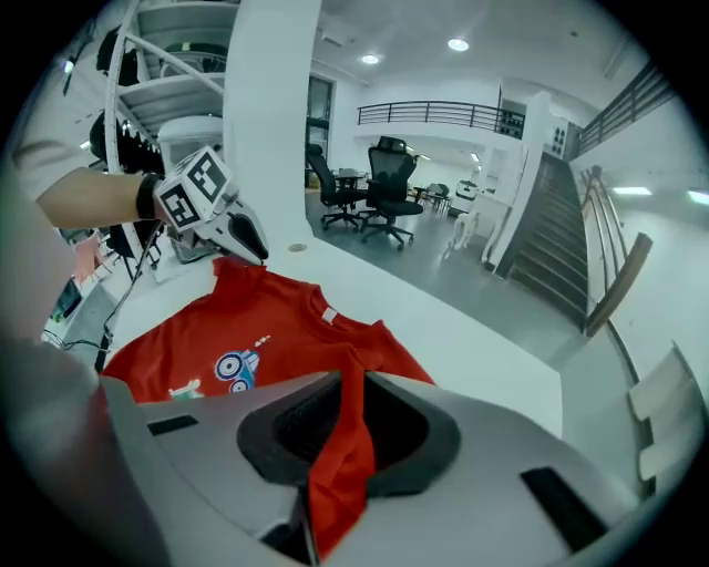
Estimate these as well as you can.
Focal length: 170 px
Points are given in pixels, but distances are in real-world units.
Q1. How distant is the spot at pixel column 347, row 233 from the spot at pixel column 309, row 189?
A1. 350.5 centimeters

Q2. Which is closer to where the photo was taken from, the spot at pixel column 490, row 316 or the spot at pixel column 473, row 197?
A2. The spot at pixel column 490, row 316

Q3. What's the z-distance of the spot at pixel column 309, row 189 from the camera?
A3. 439.6 centimeters

Q4. Camera-to-spot at pixel column 398, row 343 range?
A4. 22.3 centimeters

Q5. The spot at pixel column 347, row 233 — depth?
A5. 199.6 centimeters

Q6. Of the two, the spot at pixel column 276, row 309 and the spot at pixel column 216, row 351, which one is farther back?
A6. The spot at pixel column 276, row 309

